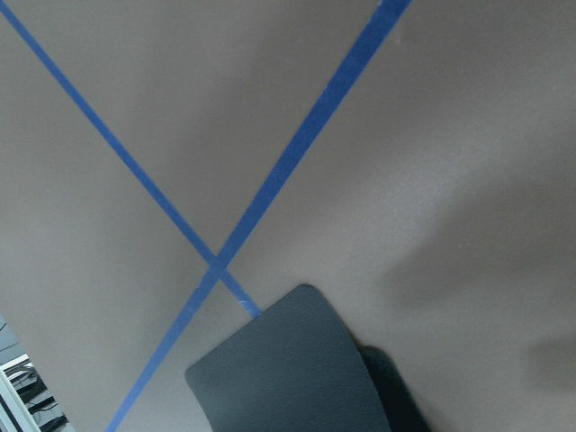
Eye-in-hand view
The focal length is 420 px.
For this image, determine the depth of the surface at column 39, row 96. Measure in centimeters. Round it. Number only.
36
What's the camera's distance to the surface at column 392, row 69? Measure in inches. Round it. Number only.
7
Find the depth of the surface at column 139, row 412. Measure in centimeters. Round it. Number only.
40
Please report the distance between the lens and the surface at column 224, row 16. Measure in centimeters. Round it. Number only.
21
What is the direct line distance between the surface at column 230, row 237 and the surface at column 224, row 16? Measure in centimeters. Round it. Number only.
12
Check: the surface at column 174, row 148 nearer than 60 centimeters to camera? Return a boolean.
true
